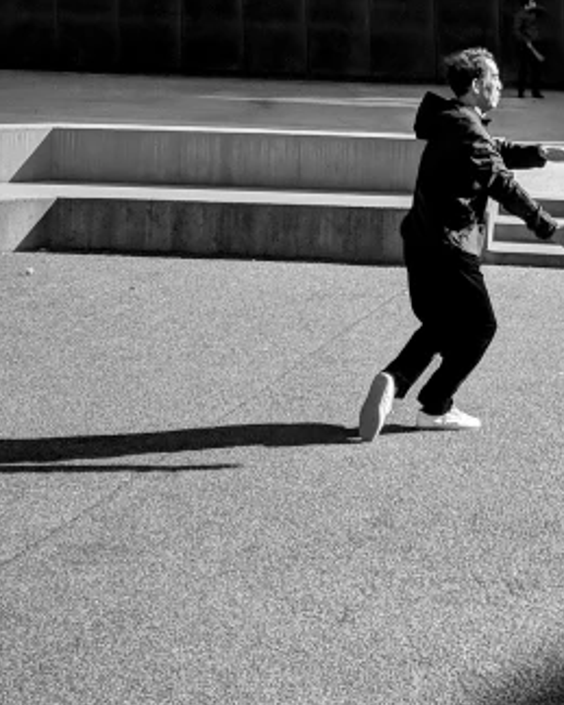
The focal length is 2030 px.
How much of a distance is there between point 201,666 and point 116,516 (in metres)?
1.72

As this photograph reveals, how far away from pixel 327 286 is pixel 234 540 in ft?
19.6

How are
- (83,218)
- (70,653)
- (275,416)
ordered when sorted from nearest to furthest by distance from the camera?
1. (70,653)
2. (275,416)
3. (83,218)

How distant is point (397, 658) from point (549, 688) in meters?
0.50

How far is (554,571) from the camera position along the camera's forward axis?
718cm

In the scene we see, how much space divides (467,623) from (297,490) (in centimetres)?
175

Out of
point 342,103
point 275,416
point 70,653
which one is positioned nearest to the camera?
point 70,653

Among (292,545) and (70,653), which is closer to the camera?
(70,653)

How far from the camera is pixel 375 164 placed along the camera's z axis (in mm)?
15941

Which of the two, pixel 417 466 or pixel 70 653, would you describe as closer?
pixel 70 653

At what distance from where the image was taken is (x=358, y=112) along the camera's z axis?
23.8 metres

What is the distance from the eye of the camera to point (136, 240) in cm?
1493

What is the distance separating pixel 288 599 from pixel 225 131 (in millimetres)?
9603

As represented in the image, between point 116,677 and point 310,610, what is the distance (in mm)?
879

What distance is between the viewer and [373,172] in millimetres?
15953

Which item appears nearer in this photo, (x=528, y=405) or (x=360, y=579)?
(x=360, y=579)

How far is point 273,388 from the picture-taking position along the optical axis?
1021 centimetres

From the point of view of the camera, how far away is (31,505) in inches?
316

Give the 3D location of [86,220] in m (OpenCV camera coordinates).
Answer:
(-1.46, -0.98, 15.05)

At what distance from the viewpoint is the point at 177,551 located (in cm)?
742

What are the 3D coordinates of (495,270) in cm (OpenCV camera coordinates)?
(145, -56, 1380)

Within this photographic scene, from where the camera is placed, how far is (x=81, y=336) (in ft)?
38.1

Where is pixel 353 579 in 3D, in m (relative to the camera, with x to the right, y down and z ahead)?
(0.25, 0.79, 7.09)
